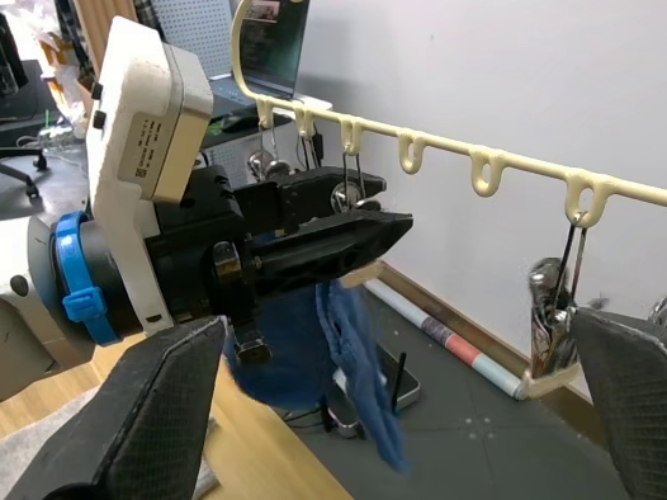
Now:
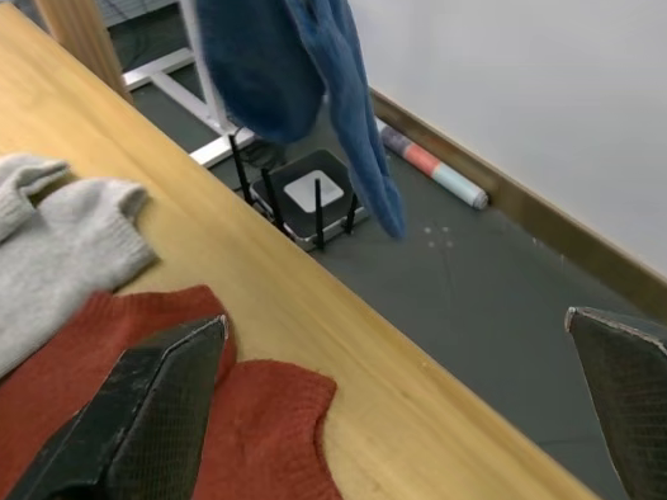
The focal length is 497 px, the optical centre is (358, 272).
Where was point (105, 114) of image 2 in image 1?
hidden
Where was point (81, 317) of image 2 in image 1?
out of view
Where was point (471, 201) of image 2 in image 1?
[511, 391]
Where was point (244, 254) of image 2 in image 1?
[288, 483]
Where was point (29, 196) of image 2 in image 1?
hidden
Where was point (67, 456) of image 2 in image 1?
on the gripper
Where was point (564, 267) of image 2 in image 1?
[612, 464]
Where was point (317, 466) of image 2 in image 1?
out of view
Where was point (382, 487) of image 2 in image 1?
out of view
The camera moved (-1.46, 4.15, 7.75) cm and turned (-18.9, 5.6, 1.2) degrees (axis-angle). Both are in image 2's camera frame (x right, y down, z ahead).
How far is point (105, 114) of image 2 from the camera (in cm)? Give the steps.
Same point in image 1: hidden, so can't triangulate
Estimated depth: about 38.5 cm
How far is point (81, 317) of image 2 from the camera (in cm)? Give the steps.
Same point in image 1: out of view, so can't triangulate
Estimated depth: about 26.3 cm
